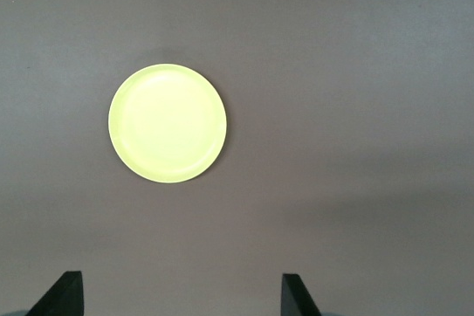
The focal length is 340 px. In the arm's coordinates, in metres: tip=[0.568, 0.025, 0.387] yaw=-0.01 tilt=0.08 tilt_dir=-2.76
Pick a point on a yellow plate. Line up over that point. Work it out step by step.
Yellow plate: at (168, 123)
Going straight down, the gripper lands at: (217, 160)
Gap right in the picture ≈ -0.079 m
Gap up in the picture ≈ 0.061 m
Picture right, in the arm's axes = (cos(yaw), sin(yaw)) = (cos(-0.01), sin(-0.01)) = (1.000, -0.010)
Picture up, in the arm's axes = (-sin(yaw), cos(yaw)) = (0.010, 1.000)
Move = gap right · picture right + gap up · picture up = -0.079 · (1.000, -0.010) + 0.061 · (0.010, 1.000) = (-0.078, 0.062) m
Goal = tip + move = (0.568, 0.025) + (-0.078, 0.062) = (0.490, 0.087) m
Distance to move = √((-0.078)² + 0.062²) = 0.100 m
Lined up before moving (within 0.02 m)? 0.100 ≥ 0.02, so no
